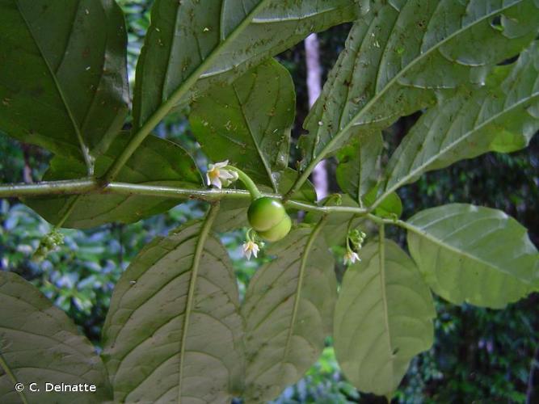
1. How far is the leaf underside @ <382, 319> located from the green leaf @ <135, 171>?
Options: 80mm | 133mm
133mm
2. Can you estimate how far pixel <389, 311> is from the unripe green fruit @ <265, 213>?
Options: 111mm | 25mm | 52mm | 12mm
111mm
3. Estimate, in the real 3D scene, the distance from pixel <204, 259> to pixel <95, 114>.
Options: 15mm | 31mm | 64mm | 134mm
64mm
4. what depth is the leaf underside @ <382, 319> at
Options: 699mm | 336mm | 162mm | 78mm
336mm
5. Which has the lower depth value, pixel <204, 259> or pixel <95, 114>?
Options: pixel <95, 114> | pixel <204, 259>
pixel <95, 114>
